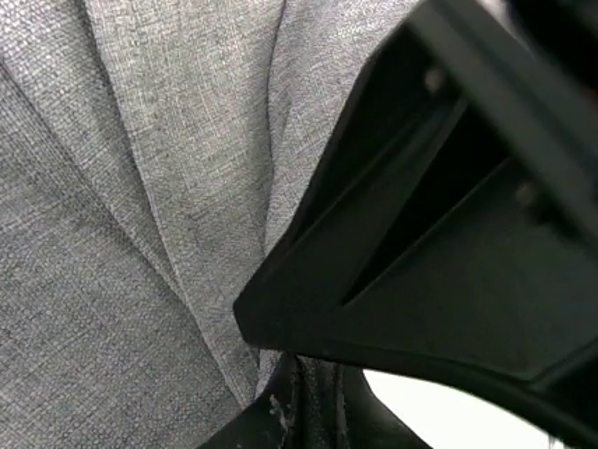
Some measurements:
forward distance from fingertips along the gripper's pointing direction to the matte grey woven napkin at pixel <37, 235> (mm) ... 9
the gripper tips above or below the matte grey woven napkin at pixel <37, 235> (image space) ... below
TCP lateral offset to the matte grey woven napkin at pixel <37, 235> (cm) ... left: 6
